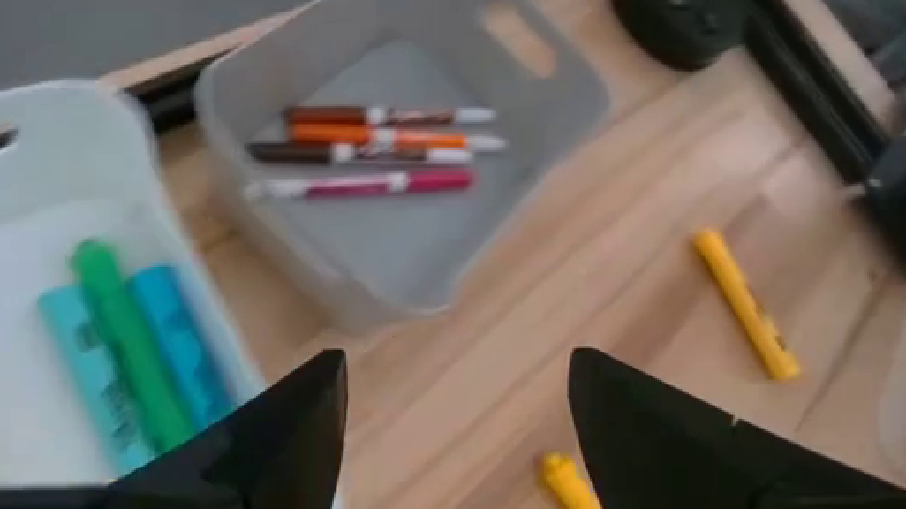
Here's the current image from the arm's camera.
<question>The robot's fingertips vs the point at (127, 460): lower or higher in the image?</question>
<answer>The robot's fingertips are higher in the image.</answer>
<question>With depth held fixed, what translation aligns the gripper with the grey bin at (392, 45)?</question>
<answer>I'd say 23 mm to the left and 72 mm up.</answer>
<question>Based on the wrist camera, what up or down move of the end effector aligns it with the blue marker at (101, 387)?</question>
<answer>That's 65 mm down, gripper frame.</answer>
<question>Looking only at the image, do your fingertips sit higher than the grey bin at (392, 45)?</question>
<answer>No.</answer>
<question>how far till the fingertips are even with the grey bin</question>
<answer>301 mm.</answer>
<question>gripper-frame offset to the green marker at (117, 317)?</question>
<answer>The hand-frame displacement from the fingertips to the green marker at (117, 317) is 136 mm to the left, 43 mm down and 125 mm forward.</answer>
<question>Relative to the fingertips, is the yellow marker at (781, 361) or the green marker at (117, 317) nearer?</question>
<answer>The green marker is nearest.</answer>
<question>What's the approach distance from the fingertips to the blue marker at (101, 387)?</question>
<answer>About 105 mm, forward only.</answer>
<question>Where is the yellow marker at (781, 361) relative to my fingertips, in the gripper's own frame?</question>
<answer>The hand-frame displacement from the fingertips to the yellow marker at (781, 361) is 252 mm to the right, 137 mm down and 263 mm forward.</answer>
